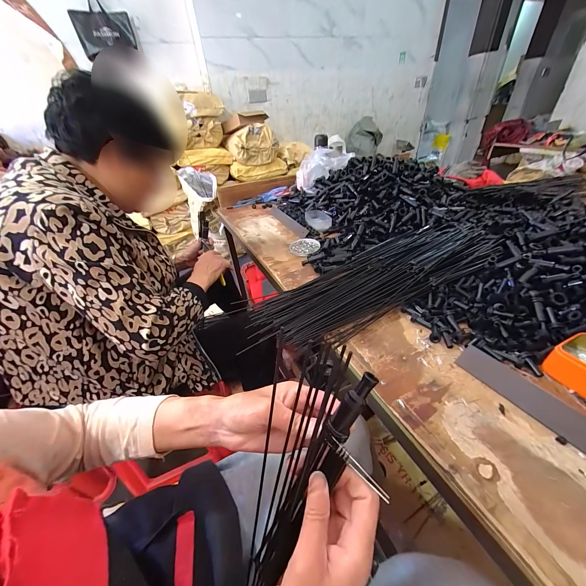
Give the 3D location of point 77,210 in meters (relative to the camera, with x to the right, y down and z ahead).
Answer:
(-0.365, -0.140, 0.424)

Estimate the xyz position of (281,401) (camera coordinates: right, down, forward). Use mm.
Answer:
(-13, 117, 269)

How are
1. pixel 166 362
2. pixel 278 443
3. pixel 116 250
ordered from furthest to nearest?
pixel 166 362 > pixel 116 250 > pixel 278 443

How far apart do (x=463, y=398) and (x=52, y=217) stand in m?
0.696

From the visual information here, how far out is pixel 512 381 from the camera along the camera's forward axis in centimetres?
36.4

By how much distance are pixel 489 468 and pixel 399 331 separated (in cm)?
22.5

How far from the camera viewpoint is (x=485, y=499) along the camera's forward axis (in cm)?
27.3

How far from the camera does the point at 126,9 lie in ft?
5.583

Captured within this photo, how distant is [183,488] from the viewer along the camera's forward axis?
389 millimetres

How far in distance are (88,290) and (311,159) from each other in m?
0.889

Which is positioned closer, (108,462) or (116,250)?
(108,462)

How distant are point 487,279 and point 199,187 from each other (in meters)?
2.031

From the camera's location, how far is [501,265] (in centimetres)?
52.6

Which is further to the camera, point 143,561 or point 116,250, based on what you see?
point 116,250

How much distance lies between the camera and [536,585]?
0.747 ft

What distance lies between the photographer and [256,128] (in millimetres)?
1896

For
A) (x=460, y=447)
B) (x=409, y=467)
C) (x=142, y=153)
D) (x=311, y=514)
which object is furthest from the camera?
(x=409, y=467)

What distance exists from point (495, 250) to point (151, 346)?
2.422 feet

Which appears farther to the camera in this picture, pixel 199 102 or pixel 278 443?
pixel 199 102

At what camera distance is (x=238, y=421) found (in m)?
0.254

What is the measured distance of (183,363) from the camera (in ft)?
2.057

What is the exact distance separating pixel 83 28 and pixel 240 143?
1.185 m

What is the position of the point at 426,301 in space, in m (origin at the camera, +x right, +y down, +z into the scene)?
(0.272, 0.018, 0.510)
